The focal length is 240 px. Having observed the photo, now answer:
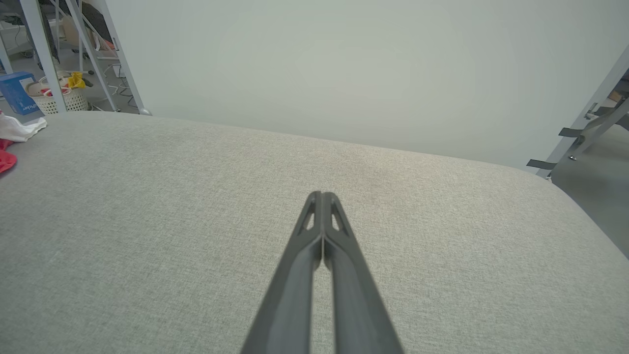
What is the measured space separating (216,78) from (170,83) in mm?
162

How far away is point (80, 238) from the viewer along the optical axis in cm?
24.5

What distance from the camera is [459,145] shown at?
610 mm

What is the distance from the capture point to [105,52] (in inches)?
89.83

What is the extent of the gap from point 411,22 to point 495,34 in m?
0.165

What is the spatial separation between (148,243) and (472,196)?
0.413 metres

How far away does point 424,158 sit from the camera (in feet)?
1.429

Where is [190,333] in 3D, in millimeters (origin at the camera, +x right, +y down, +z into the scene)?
(-98, 125, 187)

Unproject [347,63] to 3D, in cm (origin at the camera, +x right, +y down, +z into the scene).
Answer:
(7.8, -26.2, 55.5)

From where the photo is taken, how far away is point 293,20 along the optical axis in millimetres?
527

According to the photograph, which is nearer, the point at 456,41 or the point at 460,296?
the point at 460,296

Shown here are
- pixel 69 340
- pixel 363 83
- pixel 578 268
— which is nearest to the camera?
pixel 69 340

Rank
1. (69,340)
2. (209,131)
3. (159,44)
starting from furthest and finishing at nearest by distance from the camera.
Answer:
(159,44), (209,131), (69,340)

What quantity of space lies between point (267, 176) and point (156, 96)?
2.090 feet

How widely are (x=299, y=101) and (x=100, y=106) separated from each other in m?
1.392

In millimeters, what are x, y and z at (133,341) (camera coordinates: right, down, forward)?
(-141, 129, 181)

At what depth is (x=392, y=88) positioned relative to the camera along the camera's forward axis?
1.858ft

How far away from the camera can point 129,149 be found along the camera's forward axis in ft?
1.230

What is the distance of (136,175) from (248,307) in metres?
0.249

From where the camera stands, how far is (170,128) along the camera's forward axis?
1.462 ft

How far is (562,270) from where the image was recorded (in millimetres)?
256

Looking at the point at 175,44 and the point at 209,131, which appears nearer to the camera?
the point at 209,131

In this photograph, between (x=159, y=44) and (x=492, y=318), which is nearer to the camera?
(x=492, y=318)
